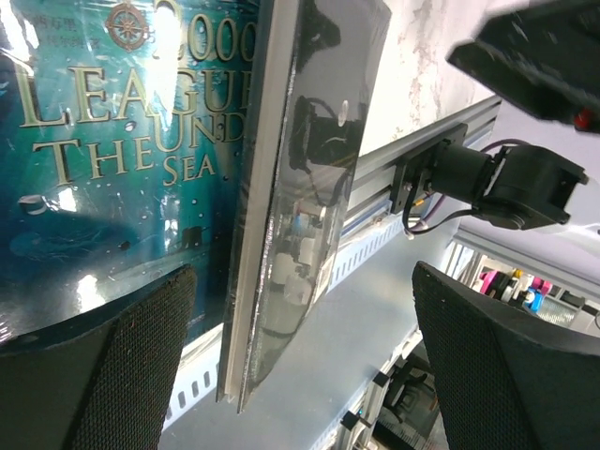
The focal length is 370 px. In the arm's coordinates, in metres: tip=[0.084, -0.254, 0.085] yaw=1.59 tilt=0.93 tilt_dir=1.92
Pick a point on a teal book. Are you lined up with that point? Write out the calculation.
Teal book: pixel (124, 94)
Where the gripper would land if lowered straight down: (216, 226)
Error right in the image ≈ -0.028 m
Error up in the image ≈ 0.068 m
Image right, in the arm's axes = (cos(yaw), sin(yaw)) = (cos(1.59), sin(1.59)) = (-0.019, 1.000)
Image up, in the arm's axes = (-sin(yaw), cos(yaw)) = (-1.000, -0.019)
Move = error right × image right + error up × image up = -0.028 × (-0.019, 1.000) + 0.068 × (-1.000, -0.019) = (-0.067, -0.029) m
Goal = tip + move = (0.084, -0.254) + (-0.067, -0.029) = (0.017, -0.283) m
Distance to move = √((-0.067)² + (-0.029)²) = 0.073 m
Lined up (within 0.02 m)? 0.073 ≥ 0.02, so no
